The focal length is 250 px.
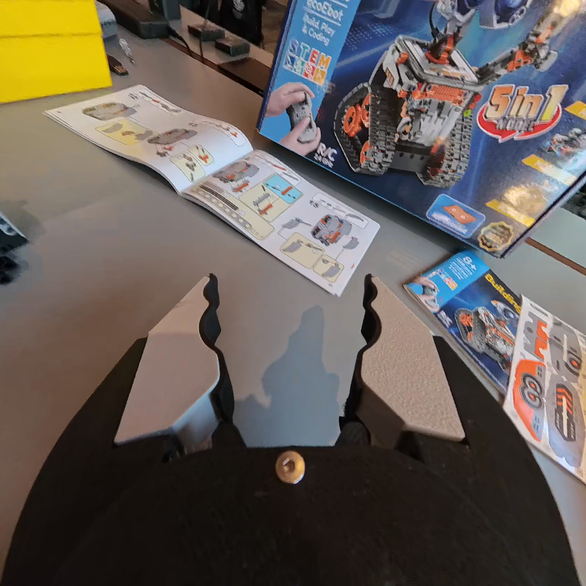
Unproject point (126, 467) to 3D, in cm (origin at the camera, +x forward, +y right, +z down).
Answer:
(5.4, -3.6, 3.8)

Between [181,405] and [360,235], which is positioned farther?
[360,235]

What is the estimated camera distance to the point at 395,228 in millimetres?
302

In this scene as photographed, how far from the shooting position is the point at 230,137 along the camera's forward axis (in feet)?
0.970

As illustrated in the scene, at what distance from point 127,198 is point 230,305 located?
0.147 m

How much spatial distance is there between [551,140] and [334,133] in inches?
7.74

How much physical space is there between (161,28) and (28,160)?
376mm

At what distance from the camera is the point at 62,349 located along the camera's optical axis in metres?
0.158

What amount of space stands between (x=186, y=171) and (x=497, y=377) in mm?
350

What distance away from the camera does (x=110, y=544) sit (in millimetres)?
41

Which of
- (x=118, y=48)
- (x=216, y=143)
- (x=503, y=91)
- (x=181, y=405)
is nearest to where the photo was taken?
(x=181, y=405)

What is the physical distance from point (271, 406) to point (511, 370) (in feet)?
0.722

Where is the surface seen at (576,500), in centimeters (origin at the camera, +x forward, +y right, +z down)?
(17.8, 20.5, 15.0)

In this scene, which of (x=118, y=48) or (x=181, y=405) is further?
(x=118, y=48)

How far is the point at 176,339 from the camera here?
0.087 meters

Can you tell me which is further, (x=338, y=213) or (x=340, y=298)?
(x=338, y=213)

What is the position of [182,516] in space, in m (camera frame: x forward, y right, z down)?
(0.044, -0.019, 0.039)

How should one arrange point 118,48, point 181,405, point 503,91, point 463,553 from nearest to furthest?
point 463,553 < point 181,405 < point 503,91 < point 118,48

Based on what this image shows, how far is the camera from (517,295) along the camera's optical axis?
0.286 m

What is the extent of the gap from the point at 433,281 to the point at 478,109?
161 mm

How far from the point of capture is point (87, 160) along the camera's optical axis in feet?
0.813

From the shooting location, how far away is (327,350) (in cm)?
19.8

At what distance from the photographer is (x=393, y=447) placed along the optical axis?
2.57 inches
